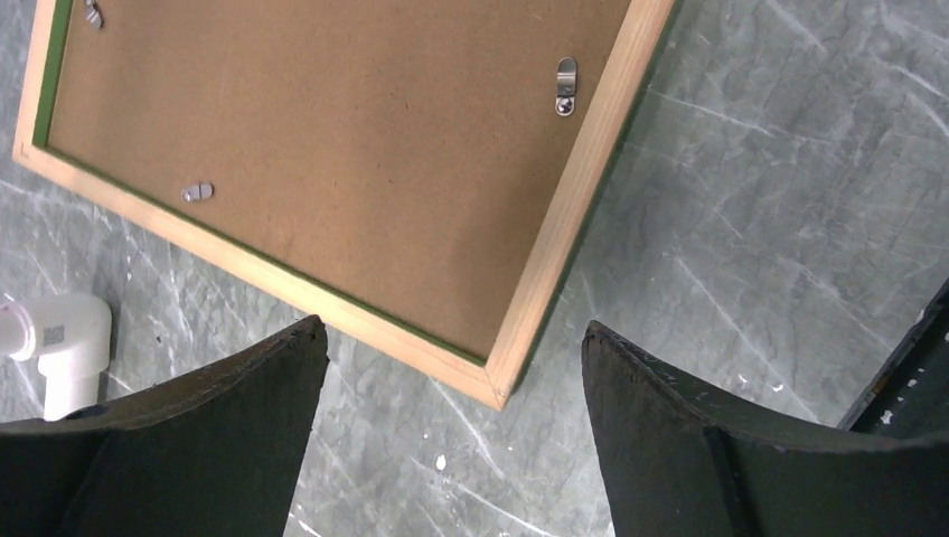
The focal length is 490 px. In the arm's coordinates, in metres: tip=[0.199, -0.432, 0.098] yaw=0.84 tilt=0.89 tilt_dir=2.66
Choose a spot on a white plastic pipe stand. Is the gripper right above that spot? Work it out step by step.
White plastic pipe stand: pixel (57, 327)
Going straight down, the gripper lands at: (507, 304)
Offset right in the picture: about -0.253 m
Offset up in the picture: about -0.022 m
Picture right, in the arm's axes = (cos(yaw), sin(yaw)) = (cos(0.84), sin(0.84)) = (0.667, 0.745)
Picture up, in the arm's axes = (-sin(yaw), cos(yaw)) = (-0.745, 0.667)
Move = offset right * picture right + offset up * picture up = -0.253 * (0.667, 0.745) + (-0.022) * (-0.745, 0.667) = (-0.152, -0.203) m
New position = tip + move = (0.199, -0.432) + (-0.152, -0.203) = (0.047, -0.635) m
Distance to move = sqrt((-0.152)^2 + (-0.203)^2) = 0.254 m
Lined up (within 0.02 m)? 0.254 >= 0.02, so no
